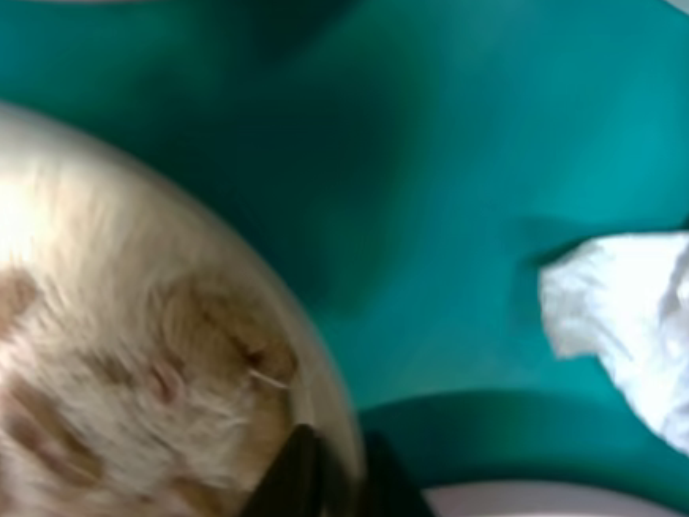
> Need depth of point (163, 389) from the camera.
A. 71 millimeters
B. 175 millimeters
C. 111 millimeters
C.
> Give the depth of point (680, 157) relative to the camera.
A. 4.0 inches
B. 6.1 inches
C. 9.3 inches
A.
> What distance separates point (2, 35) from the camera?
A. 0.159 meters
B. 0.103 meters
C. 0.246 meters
B.
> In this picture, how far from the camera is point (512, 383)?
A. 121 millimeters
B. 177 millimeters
A.
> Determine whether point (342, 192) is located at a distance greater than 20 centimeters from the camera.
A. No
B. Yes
A.
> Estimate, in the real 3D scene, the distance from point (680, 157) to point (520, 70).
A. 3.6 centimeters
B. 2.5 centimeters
A.
